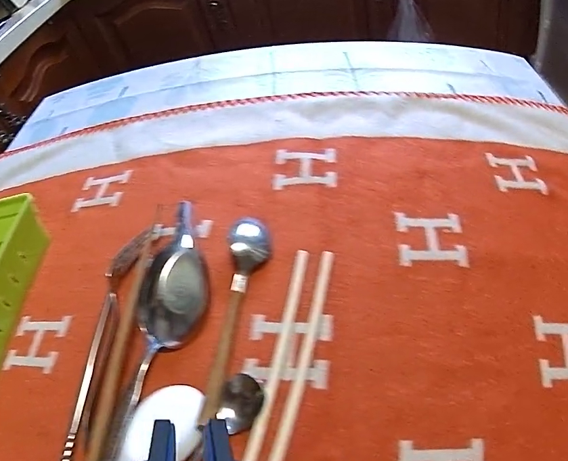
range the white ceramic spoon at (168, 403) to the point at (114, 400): 0.035 metres
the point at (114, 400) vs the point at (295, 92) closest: The point at (114, 400)
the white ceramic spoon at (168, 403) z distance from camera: 0.198 metres
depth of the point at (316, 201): 0.294 metres
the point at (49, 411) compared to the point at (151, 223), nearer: The point at (49, 411)
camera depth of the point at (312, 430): 0.190 metres
